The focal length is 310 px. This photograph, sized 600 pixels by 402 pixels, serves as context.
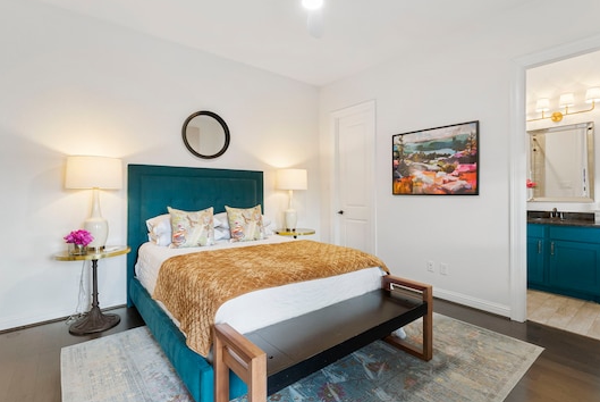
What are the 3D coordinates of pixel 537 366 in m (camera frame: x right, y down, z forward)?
(1.60, 1.11, 2.07)

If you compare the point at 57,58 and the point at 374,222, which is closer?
the point at 57,58

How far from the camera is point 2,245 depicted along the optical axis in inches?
105

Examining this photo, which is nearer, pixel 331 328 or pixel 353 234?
pixel 331 328

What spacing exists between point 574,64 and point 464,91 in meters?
1.44

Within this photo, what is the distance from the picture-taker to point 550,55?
2.52m

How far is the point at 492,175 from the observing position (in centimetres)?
291

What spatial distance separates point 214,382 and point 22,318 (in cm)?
233

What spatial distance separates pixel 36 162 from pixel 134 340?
5.91 feet

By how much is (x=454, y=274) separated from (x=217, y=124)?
10.5 feet

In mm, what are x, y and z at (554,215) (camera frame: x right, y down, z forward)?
(3174, 174, 3783)

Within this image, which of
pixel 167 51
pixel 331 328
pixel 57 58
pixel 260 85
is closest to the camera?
pixel 331 328

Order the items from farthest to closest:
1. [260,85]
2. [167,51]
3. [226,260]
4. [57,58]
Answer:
[260,85] → [167,51] → [57,58] → [226,260]

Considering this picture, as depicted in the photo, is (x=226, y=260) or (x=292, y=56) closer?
(x=226, y=260)

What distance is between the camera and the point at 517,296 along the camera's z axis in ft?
9.03

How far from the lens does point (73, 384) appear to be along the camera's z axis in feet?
6.35

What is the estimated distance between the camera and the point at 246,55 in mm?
3751

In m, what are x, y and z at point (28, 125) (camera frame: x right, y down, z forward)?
(-2.39, -0.67, 2.76)

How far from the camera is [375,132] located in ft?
13.1

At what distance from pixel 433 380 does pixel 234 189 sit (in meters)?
2.90

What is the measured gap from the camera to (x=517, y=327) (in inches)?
104

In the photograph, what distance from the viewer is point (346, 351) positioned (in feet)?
5.41

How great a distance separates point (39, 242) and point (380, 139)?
12.3 feet
